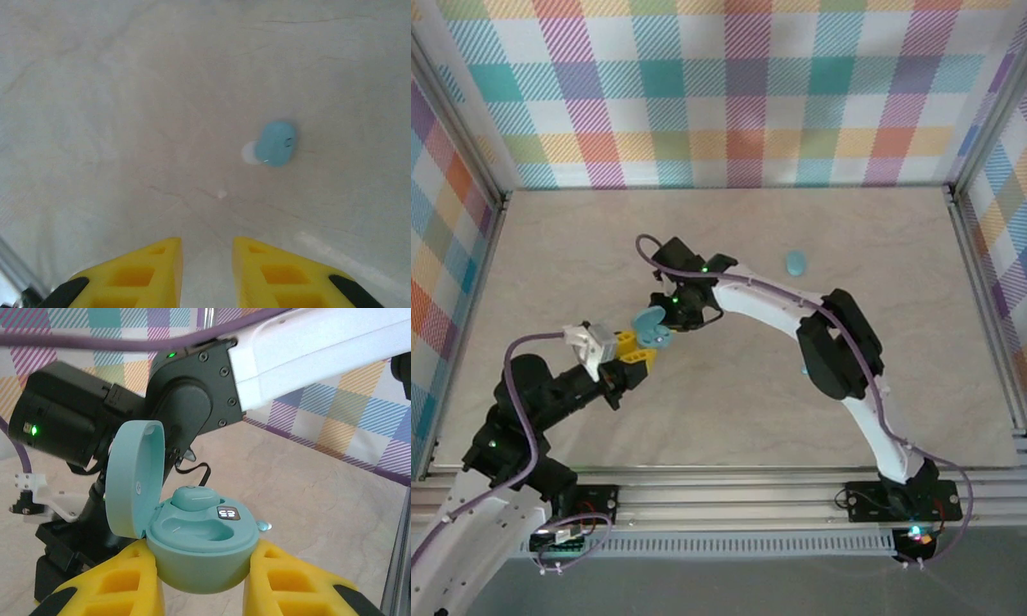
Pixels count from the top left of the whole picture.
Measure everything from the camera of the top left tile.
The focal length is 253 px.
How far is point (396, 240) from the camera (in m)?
0.108
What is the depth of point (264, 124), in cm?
12.7
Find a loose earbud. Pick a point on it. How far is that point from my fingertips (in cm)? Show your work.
Where the fingertips would meet: pixel (206, 249), depth ≈ 9.3 cm
Loose earbud: pixel (276, 142), depth ≈ 11.4 cm
Ahead = object depth - fingertip depth = 11.4 - 9.3 = 2.1 cm
Right of the fingertips ≈ 3.2 cm
Down from the fingertips ≈ -4.1 cm
Total distance = sqrt(ahead^2 + right^2 + down^2) = sqrt(2.1^2 + 3.2^2 + (-4.1)^2) = 5.6 cm
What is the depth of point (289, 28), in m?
0.111
